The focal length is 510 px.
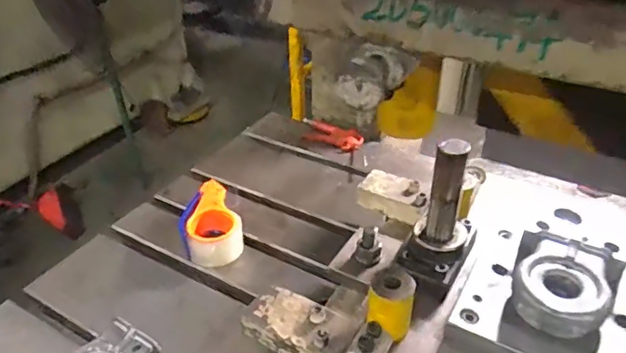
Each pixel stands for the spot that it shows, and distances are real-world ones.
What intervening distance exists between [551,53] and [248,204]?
698mm

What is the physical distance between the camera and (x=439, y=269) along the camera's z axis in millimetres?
641

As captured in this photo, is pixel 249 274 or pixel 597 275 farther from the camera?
pixel 249 274

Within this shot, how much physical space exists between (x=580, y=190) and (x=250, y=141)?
3.009ft

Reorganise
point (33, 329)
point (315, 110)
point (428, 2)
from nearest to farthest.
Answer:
point (428, 2), point (33, 329), point (315, 110)

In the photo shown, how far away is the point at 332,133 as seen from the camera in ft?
3.863

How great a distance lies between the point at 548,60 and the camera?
0.959 feet

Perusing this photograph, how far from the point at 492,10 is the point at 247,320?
19.07 inches

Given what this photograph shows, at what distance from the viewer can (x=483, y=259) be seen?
2.172ft

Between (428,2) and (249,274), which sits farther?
(249,274)

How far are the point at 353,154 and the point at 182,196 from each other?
37.2 cm

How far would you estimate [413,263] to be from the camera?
0.653 metres

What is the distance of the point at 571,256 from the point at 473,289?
0.397 ft

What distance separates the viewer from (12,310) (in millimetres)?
756

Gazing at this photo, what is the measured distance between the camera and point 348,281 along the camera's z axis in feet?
2.311

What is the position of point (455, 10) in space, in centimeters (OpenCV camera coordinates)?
(8.6, -10.0, 30.7)

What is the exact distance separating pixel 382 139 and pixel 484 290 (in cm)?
57.6

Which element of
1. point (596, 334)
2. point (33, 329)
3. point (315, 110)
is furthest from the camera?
point (315, 110)

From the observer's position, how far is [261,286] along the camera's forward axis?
2.682 feet

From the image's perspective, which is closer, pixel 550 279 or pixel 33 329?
pixel 550 279

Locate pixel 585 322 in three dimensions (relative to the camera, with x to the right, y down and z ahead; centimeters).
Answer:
(29.9, 16.0, 55.8)

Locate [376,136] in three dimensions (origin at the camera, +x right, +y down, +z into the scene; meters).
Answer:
(0.145, -0.091, 1.154)

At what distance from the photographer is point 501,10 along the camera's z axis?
0.292 m
